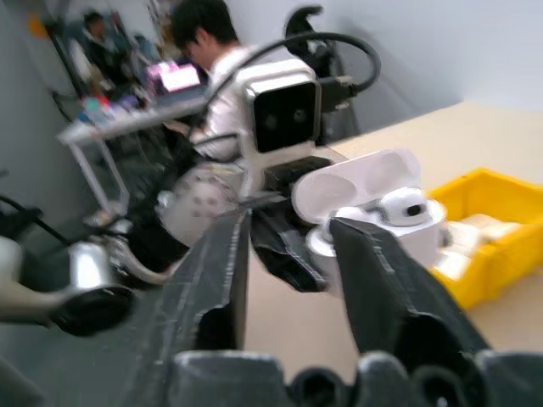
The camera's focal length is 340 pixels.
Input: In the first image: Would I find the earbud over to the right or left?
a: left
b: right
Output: b
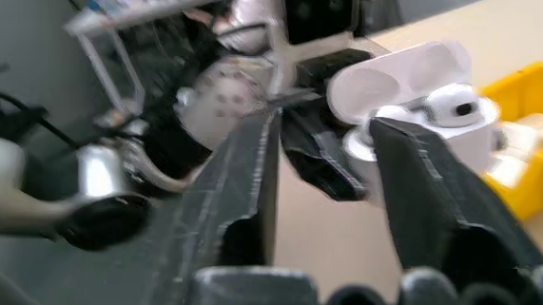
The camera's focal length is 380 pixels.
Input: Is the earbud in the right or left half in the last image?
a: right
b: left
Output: a
